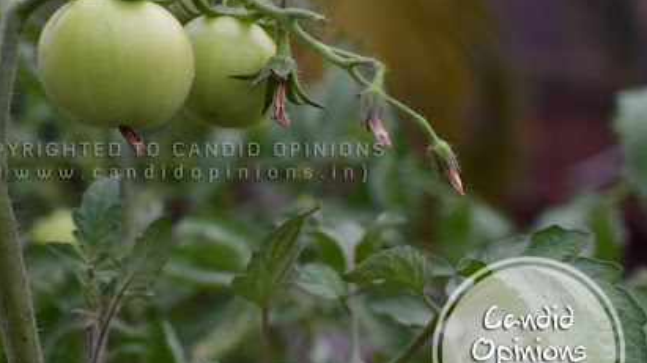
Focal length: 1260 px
would the green tomato at pixel (115, 62) be more than 7 cm across
(A) No
(B) Yes
=> A
